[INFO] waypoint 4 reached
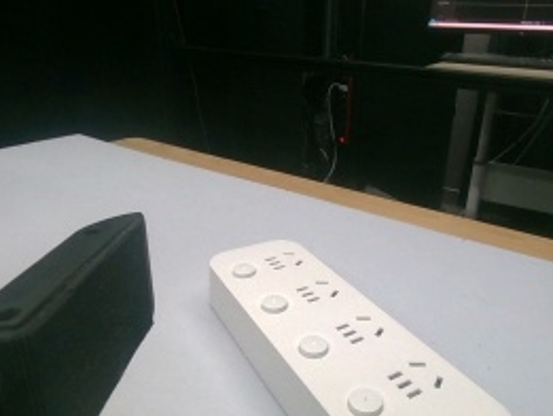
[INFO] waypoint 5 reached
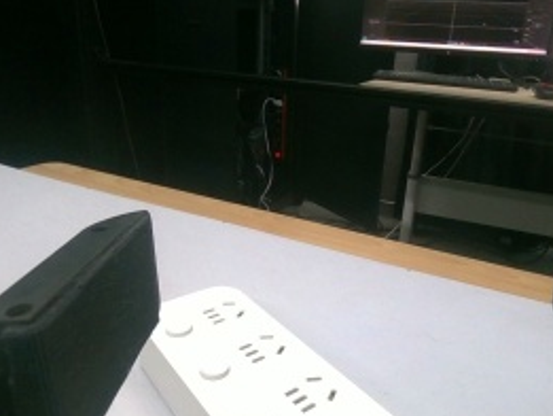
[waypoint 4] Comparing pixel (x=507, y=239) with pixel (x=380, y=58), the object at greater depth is pixel (x=380, y=58).
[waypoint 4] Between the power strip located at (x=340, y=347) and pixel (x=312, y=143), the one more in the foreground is the power strip located at (x=340, y=347).
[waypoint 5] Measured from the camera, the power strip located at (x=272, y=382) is 0.23 m away.
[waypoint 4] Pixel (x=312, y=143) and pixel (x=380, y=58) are 0.52 m apart.
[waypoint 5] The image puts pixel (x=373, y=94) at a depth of 1.11 m.
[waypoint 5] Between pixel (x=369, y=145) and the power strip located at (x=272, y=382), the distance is 2.04 m.
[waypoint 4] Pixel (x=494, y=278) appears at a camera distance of 0.36 m.
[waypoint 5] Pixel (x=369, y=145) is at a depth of 2.18 m.
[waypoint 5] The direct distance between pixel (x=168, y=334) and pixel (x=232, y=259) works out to 0.16 m.
